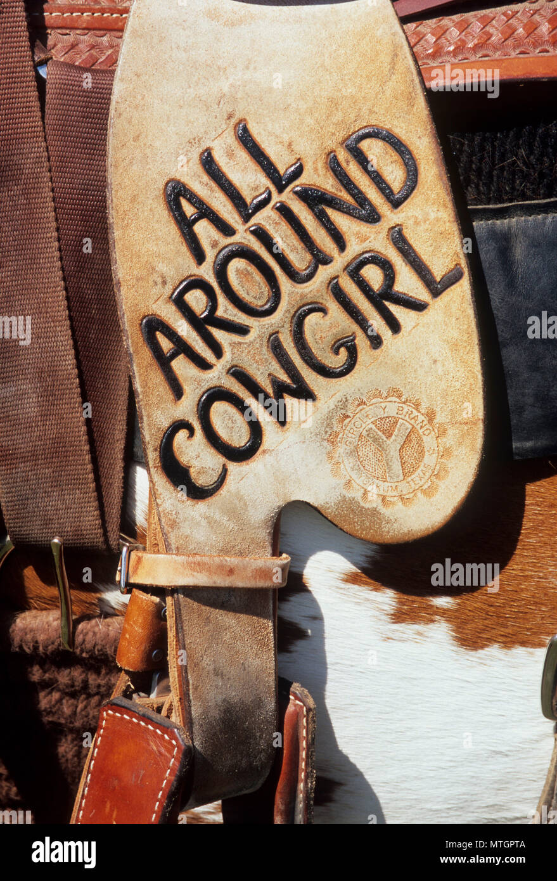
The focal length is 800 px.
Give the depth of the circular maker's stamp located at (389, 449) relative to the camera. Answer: 456 millimetres from the camera.
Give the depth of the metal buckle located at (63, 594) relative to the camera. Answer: 515 millimetres from the camera.
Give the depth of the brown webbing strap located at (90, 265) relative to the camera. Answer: 487 millimetres from the camera.
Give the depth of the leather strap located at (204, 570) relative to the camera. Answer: 461 millimetres from the camera.
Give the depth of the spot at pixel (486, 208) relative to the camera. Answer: 456 millimetres from the camera.
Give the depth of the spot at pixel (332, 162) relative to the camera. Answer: 434 millimetres from the camera.
